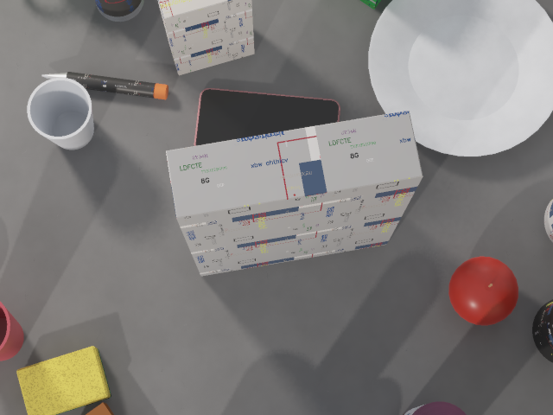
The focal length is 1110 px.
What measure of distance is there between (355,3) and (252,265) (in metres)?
0.330

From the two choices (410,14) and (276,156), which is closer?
(276,156)

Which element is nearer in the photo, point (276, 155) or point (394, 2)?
point (276, 155)

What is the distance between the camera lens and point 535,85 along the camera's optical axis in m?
1.243

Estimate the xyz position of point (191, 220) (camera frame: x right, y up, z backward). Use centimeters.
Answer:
(-7.1, -1.1, -92.7)

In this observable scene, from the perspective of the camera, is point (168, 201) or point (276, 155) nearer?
point (276, 155)

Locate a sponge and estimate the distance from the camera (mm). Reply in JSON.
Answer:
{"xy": [64, 383], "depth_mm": 1157}

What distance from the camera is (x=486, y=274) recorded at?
3.747 feet

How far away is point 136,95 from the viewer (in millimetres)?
1244

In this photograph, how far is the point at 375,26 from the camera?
124.7 centimetres

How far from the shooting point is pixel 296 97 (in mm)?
1243

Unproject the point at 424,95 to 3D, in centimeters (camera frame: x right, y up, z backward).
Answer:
(16.7, 12.6, -124.8)

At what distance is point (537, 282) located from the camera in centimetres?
120.6

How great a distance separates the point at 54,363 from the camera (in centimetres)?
116.1

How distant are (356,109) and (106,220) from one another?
306 mm

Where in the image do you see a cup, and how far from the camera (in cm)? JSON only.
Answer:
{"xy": [62, 112], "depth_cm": 124.2}

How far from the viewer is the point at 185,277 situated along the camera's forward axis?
1208mm

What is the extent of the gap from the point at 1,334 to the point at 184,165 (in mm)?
390

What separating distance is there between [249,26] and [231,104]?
4.04 inches
